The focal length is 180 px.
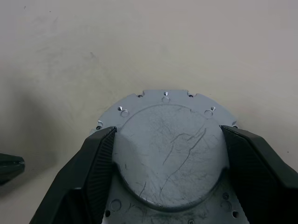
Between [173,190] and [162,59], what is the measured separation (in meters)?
0.12

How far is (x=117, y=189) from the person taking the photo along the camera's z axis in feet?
0.27

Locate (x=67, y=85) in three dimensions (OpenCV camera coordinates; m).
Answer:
(-0.067, -0.023, 0.153)

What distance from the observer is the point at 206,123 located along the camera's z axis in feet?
0.31

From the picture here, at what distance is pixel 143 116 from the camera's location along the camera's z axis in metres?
0.10

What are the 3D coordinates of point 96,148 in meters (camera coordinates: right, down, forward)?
(-0.020, 0.014, 0.070)

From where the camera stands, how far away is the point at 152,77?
0.499 feet

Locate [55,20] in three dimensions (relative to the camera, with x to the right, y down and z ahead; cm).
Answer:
(-9.8, -9.8, 19.1)

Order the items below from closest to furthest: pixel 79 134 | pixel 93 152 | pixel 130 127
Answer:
pixel 93 152
pixel 130 127
pixel 79 134

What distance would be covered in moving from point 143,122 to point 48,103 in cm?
9.2

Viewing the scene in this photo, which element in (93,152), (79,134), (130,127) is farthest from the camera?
(79,134)

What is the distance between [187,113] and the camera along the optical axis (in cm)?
9.8

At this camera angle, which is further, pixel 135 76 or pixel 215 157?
pixel 135 76

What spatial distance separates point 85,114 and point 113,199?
79mm

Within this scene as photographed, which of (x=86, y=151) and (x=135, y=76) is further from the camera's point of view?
(x=135, y=76)

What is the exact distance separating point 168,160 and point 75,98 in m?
0.10

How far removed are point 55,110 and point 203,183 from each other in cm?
12.0

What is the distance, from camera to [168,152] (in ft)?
0.28

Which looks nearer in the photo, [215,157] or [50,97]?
[215,157]

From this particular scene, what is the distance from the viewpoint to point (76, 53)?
169mm

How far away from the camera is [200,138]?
9.1cm

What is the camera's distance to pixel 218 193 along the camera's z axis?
8.0 cm

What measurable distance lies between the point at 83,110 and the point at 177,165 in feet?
0.30
